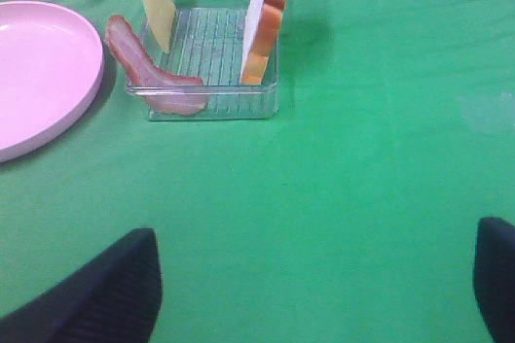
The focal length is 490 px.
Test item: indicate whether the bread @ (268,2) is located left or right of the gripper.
Going by the photo, left.
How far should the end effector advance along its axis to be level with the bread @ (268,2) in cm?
Roughly 32.6 centimeters ahead of the tips.
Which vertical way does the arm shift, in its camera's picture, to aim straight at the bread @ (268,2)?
Up.
